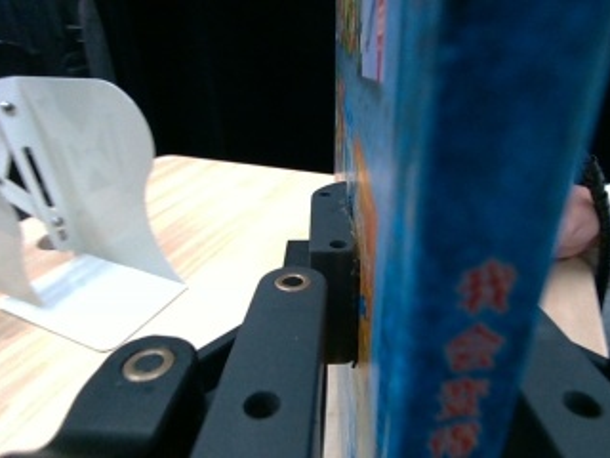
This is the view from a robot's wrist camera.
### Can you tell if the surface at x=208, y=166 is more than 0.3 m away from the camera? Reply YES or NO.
YES

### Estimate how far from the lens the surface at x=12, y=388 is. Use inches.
Approx. 11.4 in

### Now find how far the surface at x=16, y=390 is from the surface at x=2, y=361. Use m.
Approx. 0.037 m

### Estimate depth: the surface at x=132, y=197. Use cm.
Approx. 34.5 cm

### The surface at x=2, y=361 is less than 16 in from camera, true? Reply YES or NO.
YES

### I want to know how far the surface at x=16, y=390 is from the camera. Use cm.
Approx. 28.7 cm

